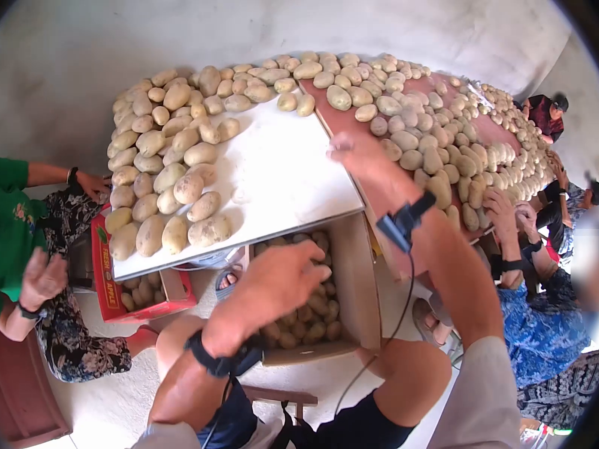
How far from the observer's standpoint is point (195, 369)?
202mm

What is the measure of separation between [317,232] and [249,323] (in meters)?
0.587

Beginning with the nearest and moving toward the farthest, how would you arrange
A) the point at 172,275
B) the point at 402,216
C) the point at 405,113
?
the point at 402,216
the point at 405,113
the point at 172,275

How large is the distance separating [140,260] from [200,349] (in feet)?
0.950

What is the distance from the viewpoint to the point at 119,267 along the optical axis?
15.13 inches

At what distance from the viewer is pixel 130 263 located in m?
0.387

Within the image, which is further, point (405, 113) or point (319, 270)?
point (405, 113)

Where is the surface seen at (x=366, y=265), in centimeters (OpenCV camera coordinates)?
(15.4, 9.4, 50.9)

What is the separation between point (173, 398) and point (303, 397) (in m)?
0.622

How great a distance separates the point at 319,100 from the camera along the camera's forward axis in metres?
0.594

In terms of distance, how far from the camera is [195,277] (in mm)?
752

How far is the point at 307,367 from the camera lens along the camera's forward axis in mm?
719

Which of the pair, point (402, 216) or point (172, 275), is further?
point (172, 275)

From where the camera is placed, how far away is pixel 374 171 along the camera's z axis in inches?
12.28

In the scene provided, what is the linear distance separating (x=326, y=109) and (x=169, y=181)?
0.447 meters

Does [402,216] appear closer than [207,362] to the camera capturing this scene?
No

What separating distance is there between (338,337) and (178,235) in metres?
0.579

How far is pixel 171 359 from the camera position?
0.247 metres

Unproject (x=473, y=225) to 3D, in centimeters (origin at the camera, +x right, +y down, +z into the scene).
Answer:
(46.5, 0.0, 48.3)

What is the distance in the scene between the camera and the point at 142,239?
0.376 metres

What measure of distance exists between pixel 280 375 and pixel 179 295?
1.462 feet

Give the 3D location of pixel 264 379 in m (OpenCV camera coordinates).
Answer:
(-0.115, 0.545, 0.666)

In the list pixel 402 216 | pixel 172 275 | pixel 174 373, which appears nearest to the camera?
pixel 174 373
